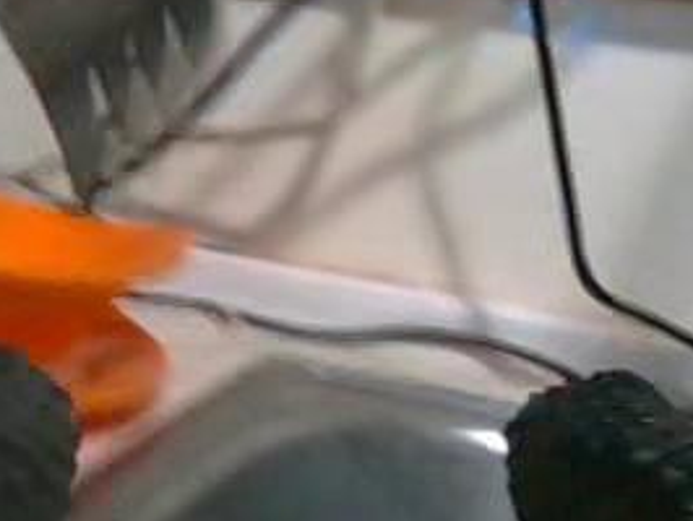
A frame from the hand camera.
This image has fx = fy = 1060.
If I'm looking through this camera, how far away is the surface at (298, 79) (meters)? 0.584
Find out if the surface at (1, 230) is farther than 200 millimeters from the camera yep
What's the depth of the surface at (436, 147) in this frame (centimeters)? 57.4
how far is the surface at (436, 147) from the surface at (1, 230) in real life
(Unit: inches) 9.2
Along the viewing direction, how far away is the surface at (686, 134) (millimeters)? 543
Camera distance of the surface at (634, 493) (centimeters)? 8.3
